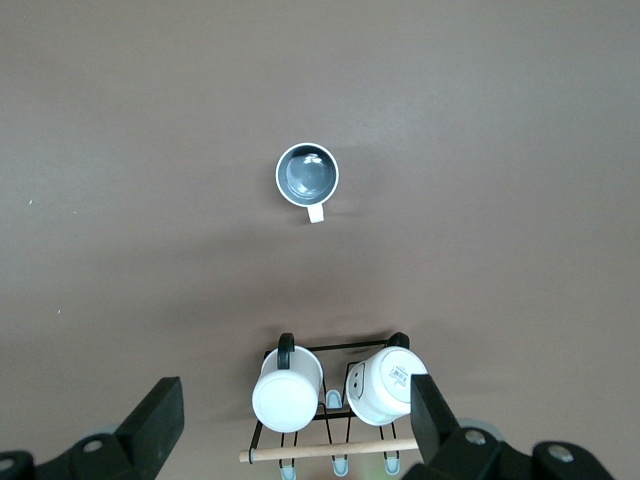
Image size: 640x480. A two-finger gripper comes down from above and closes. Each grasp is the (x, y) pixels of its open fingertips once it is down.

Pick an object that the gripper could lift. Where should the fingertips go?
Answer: [[292, 205], [342, 172]]

